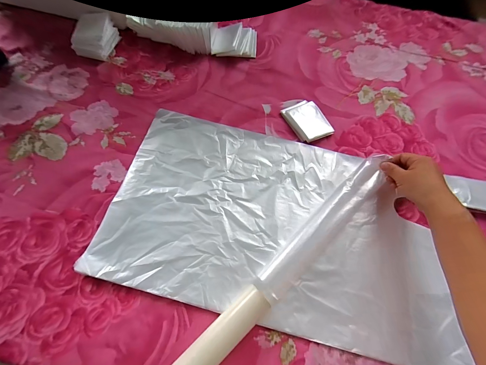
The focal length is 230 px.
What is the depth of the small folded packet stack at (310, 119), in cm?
46.4
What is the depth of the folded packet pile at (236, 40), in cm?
54.0
